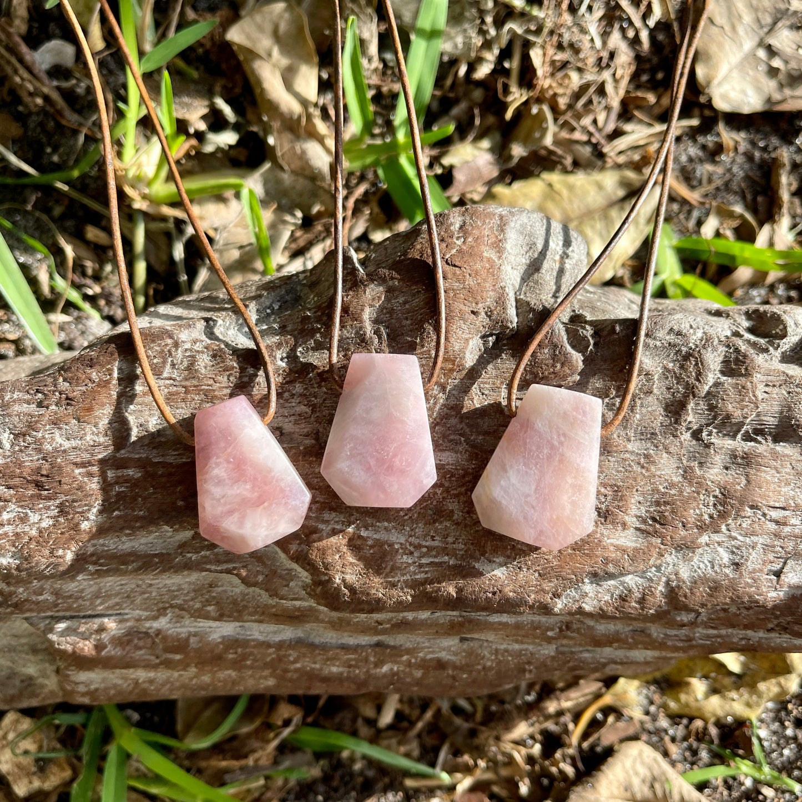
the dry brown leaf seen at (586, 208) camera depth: 261 mm.
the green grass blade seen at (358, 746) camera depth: 244 mm.
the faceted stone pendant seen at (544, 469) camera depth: 198 mm.
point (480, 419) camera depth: 205 mm.
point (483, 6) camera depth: 255 mm.
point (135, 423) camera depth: 202 mm.
